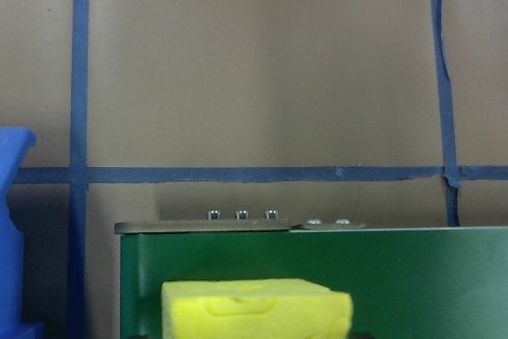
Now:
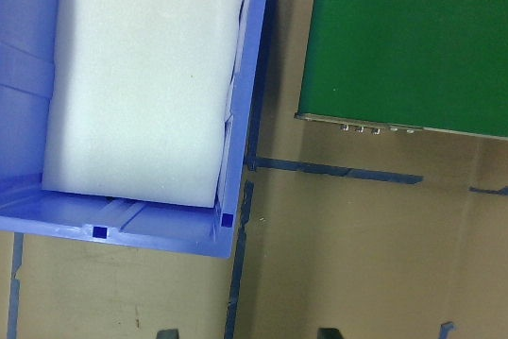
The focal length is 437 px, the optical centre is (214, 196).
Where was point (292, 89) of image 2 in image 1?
out of view
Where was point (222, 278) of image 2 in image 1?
out of view
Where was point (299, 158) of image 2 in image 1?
out of view
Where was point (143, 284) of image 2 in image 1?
out of view
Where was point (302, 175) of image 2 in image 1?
out of view
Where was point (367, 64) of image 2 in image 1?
out of view
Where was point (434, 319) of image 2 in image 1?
out of view
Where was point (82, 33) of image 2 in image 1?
out of view
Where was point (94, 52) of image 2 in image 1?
out of view
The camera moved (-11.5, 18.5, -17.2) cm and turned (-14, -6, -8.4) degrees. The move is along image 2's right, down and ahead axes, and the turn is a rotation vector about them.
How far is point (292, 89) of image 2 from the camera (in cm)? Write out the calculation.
Match in image 1: out of view, so can't triangulate
Estimated depth ≈ 45.3 cm
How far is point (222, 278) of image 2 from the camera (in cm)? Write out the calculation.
Match in image 1: out of view, so can't triangulate
Estimated depth ≈ 47.8 cm
